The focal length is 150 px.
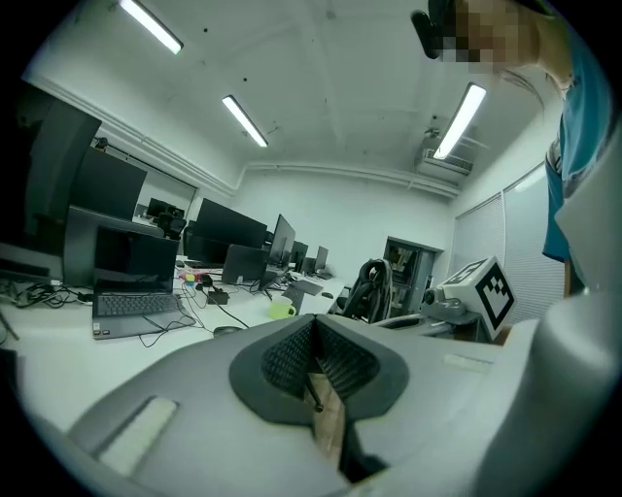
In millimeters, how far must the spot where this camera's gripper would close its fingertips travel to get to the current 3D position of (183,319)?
515

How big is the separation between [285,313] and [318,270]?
176.2cm

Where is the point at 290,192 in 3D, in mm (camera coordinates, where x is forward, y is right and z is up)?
(3083, -497, 1145)

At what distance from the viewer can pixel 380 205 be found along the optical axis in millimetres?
2608

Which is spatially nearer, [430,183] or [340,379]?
[340,379]

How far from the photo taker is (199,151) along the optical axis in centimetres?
223.9

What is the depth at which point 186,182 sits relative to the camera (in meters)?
2.494

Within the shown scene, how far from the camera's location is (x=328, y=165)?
8.840 feet

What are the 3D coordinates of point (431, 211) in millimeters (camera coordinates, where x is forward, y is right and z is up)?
(2356, 2281, 656)

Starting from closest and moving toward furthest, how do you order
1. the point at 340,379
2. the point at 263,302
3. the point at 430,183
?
the point at 340,379 < the point at 263,302 < the point at 430,183

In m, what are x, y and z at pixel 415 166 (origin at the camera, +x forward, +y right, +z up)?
(2.310, 1.988, 1.527)

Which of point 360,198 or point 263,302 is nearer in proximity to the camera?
point 263,302

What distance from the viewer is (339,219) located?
2.752 metres

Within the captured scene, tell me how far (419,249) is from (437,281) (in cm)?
70.3

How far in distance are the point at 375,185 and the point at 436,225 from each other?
1.428m

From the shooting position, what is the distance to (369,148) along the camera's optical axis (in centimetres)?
248.6

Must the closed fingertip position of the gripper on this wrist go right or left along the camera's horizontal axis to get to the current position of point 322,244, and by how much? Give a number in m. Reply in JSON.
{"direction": "right", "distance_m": 0.168}

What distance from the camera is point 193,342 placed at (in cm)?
29.3

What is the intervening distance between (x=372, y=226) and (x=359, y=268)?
81.1 cm

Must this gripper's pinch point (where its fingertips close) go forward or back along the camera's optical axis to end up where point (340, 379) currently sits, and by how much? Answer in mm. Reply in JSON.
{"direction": "back", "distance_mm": 41}

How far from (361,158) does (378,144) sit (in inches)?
22.46

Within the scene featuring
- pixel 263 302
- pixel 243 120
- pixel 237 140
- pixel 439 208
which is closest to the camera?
pixel 263 302

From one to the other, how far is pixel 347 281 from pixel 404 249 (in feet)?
4.871

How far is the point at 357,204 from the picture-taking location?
2.717m

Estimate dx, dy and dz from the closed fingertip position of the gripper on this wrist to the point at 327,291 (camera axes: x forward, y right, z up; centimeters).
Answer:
(127.7, 13.0, -40.3)

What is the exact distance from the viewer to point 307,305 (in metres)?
0.894

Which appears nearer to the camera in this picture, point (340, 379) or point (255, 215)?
point (340, 379)
